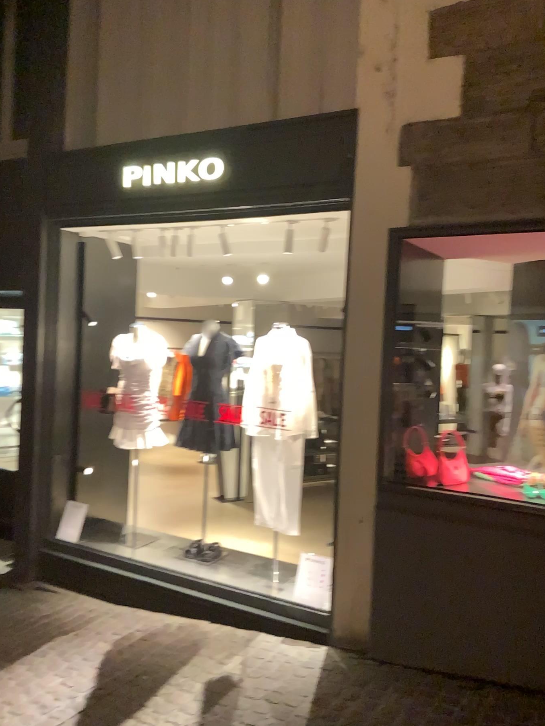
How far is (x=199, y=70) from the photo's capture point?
15.0 feet

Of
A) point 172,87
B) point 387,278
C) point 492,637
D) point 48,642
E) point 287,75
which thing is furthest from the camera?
point 172,87

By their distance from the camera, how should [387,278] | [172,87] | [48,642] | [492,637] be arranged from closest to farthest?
[492,637]
[387,278]
[48,642]
[172,87]

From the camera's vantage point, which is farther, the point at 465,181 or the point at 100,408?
the point at 100,408

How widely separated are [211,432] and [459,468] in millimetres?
1833

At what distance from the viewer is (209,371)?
186 inches

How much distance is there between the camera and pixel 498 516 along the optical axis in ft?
10.7

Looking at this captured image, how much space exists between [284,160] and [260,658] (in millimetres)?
2885

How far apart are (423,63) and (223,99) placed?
5.10ft

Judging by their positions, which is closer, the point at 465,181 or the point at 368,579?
the point at 465,181

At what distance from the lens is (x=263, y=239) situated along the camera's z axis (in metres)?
4.78

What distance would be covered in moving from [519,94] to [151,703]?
353cm

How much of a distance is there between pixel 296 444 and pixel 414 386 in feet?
3.32

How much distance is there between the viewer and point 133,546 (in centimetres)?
498

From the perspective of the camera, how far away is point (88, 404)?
4.91 m

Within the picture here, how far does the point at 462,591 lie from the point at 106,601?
2500 mm

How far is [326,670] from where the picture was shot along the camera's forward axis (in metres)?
3.47

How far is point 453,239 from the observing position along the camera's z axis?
3.40 meters

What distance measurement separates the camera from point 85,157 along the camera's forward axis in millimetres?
4642

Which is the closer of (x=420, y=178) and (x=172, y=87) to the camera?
(x=420, y=178)

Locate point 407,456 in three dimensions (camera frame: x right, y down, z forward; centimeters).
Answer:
(77, 53, 369)

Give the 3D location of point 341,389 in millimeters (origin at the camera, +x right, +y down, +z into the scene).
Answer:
(396, 153, 3700)

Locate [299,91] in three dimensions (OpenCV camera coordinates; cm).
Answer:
(18, -178, 419)
